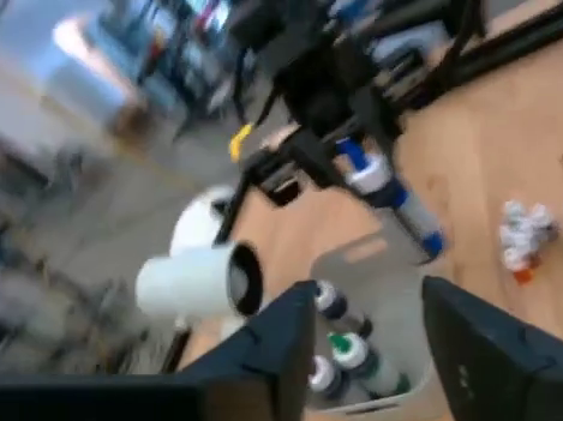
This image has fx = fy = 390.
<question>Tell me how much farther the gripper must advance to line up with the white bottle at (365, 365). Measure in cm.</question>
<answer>19.5</answer>
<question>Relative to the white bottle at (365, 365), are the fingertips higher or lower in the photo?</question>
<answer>higher</answer>
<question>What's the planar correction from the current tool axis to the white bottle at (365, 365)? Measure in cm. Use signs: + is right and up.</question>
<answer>(2.2, -19.3)</answer>
